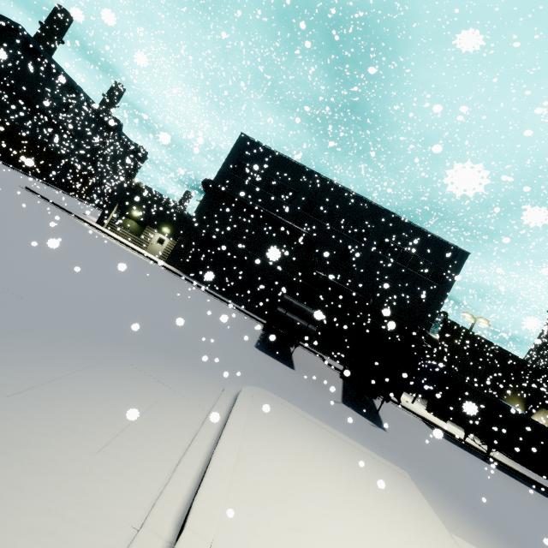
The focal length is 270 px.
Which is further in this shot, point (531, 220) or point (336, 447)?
point (336, 447)

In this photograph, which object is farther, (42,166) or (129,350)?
(42,166)

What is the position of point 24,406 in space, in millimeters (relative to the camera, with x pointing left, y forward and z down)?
(3274, 3594, 1735)

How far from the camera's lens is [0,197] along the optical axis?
1565cm

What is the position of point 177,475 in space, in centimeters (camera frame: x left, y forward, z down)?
(132, 376, 277)

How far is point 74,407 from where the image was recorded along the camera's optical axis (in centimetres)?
402

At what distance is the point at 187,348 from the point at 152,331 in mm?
1197

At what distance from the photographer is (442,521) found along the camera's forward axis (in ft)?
22.5

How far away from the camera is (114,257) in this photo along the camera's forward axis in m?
16.8

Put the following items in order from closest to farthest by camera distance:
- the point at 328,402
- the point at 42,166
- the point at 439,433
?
the point at 439,433
the point at 328,402
the point at 42,166

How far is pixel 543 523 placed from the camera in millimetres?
11602

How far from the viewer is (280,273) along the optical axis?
26.3 m

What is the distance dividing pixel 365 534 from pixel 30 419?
516 cm

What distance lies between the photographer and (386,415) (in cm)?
1539

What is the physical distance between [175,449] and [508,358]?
4414 cm

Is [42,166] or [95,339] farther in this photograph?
[42,166]

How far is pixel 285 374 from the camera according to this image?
1219 centimetres

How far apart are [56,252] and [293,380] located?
11.2 metres

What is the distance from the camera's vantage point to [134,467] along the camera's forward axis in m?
3.61

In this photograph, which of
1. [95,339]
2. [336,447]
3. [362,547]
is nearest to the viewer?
[362,547]

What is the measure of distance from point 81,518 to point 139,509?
0.60 metres

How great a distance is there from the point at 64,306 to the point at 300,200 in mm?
22616

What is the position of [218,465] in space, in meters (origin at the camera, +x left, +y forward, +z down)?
(0.81, 4.01, 2.80)
